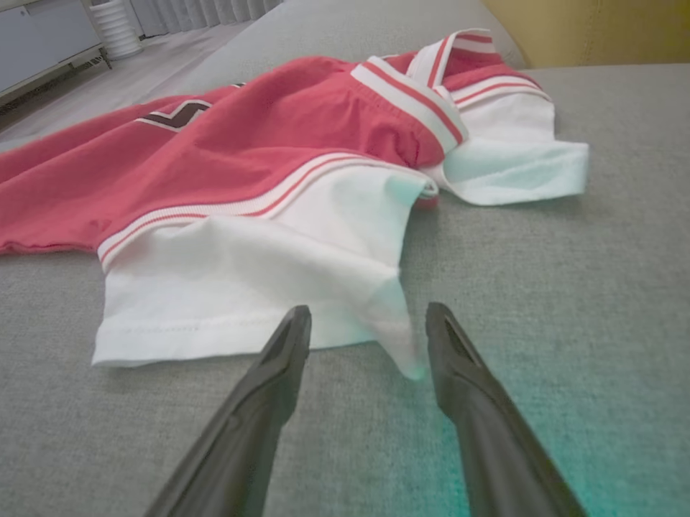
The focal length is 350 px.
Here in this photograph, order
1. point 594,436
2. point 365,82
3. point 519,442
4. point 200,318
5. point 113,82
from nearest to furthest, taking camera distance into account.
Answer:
point 519,442 → point 594,436 → point 200,318 → point 365,82 → point 113,82

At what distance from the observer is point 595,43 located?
0.40m

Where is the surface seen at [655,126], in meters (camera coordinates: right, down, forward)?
(0.171, -0.073, 0.188)

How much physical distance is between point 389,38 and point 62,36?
279.4 centimetres

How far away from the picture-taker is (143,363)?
0.13m

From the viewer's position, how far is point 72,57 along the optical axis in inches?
94.73

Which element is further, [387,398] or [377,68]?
[377,68]

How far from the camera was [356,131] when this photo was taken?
0.597ft

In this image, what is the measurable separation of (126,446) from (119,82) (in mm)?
2836

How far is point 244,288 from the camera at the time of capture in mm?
143

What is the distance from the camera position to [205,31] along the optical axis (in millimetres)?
3250

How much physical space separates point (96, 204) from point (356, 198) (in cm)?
15.5

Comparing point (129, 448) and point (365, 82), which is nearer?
point (129, 448)

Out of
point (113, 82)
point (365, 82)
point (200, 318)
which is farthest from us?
point (113, 82)

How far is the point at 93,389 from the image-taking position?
12.7 cm

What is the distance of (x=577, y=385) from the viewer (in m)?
0.10

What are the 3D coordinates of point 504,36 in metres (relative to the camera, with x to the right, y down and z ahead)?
(0.239, -0.332, 0.535)

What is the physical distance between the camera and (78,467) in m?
0.11

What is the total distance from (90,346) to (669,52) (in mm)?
574

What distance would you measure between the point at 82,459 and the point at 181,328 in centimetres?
5.1

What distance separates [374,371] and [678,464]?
0.280ft

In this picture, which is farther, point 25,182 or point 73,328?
point 25,182

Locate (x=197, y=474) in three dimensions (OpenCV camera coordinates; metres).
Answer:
(-0.026, 0.038, 0.060)
